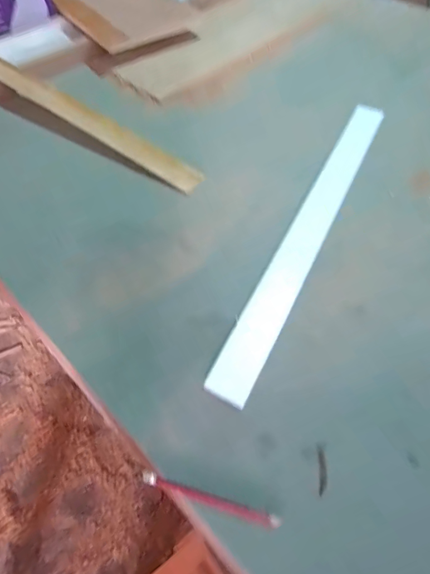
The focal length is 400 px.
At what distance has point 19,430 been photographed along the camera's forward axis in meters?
1.206

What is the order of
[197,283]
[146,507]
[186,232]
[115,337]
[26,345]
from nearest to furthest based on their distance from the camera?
[115,337] < [197,283] < [186,232] < [146,507] < [26,345]

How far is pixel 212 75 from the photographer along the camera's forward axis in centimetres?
84.1

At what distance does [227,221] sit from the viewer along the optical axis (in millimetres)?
608

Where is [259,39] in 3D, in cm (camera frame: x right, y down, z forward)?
(10.3, -57.3, 92.2)

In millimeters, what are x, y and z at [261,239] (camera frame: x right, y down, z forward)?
(66, -69, 585)

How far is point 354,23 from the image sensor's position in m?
1.017

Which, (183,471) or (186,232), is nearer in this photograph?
(183,471)

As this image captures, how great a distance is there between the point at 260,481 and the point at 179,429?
9.5cm

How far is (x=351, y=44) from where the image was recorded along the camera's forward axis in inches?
37.37

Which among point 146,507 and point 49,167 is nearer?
point 49,167

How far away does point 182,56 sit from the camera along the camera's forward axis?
881mm

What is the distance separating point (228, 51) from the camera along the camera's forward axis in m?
0.882

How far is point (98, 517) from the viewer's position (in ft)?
3.597

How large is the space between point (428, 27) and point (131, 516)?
4.800ft

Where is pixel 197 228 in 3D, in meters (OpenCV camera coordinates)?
(-0.027, -0.088, 0.602)

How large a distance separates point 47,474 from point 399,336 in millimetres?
1069

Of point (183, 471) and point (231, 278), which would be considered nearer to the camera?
point (183, 471)

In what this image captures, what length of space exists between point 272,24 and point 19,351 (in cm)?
123.7

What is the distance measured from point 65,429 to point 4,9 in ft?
3.656

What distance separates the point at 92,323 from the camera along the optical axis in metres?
0.500

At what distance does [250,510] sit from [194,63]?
86.0 cm

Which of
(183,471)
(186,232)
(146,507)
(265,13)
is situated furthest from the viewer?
(146,507)
